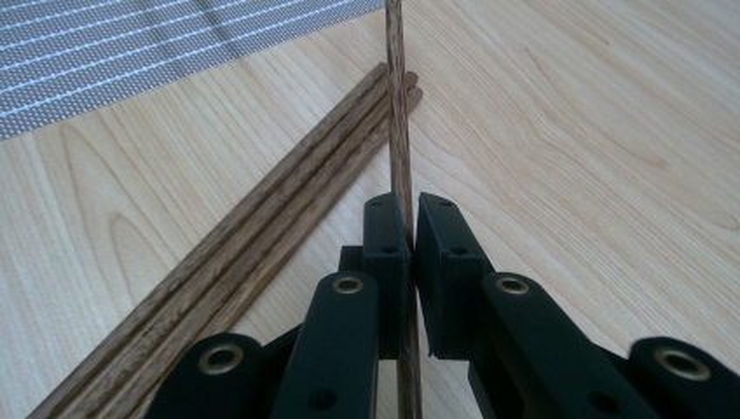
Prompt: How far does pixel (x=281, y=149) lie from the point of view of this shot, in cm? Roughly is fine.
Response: approximately 16 centimetres

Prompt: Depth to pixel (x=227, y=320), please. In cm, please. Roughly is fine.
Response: approximately 12 centimetres

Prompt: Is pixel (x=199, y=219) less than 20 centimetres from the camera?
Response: yep

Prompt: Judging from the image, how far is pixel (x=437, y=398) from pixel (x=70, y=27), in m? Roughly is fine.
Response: approximately 0.23 metres

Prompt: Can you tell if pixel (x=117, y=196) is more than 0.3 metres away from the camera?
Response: nope

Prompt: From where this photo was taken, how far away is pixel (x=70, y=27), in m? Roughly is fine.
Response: approximately 0.18 metres

